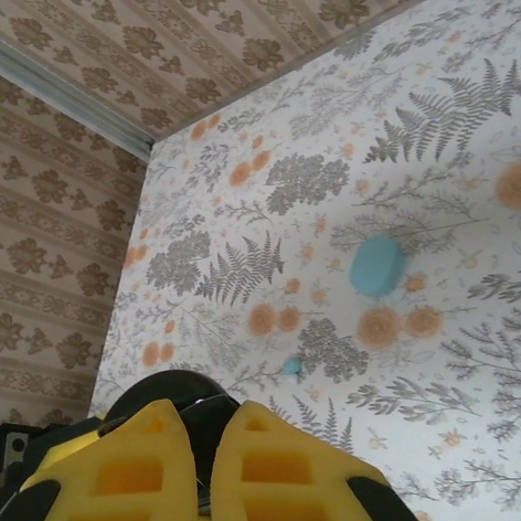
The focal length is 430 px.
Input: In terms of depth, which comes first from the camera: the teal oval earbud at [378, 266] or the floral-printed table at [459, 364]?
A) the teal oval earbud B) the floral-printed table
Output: B
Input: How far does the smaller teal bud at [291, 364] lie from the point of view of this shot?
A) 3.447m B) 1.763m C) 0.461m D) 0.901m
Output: C
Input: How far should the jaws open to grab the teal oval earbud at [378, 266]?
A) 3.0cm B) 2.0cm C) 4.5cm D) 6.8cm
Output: C
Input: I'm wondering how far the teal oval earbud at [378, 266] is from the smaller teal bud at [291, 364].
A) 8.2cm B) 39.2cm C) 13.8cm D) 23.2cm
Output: C
